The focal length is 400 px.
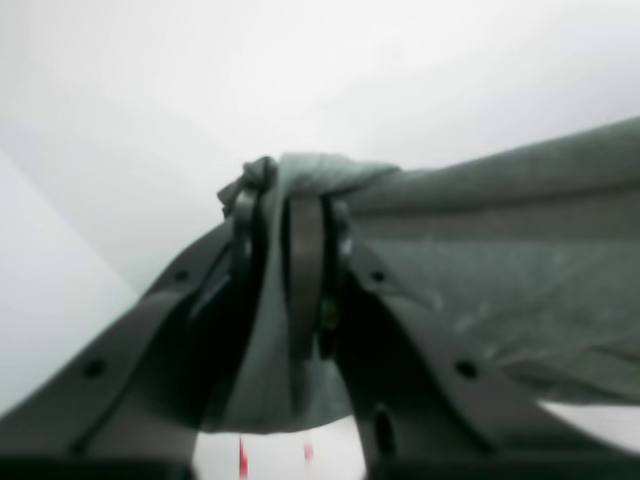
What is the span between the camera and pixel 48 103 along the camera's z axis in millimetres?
505

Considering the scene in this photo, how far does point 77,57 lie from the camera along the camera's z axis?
1.566ft

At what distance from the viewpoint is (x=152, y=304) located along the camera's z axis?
0.248 ft

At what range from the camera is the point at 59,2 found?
0.438 metres

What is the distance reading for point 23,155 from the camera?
54.5 centimetres

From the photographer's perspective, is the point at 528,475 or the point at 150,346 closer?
the point at 528,475

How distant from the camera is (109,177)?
58.9 cm

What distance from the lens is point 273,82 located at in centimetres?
53.5

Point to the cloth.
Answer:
[543, 277]

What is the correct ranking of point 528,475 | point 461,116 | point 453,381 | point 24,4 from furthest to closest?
point 461,116 > point 24,4 > point 453,381 > point 528,475

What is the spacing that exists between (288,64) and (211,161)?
18.3cm

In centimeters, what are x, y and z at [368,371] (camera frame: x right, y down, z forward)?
(1.0, 2.9, 8.9)

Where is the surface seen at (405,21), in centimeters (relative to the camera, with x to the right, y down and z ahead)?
(10.6, -27.7, 51.3)

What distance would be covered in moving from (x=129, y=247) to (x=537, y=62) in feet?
2.264

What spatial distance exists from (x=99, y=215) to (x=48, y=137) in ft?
0.471

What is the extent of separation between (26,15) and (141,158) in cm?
21.5

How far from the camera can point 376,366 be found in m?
0.085

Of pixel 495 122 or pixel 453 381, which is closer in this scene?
pixel 453 381
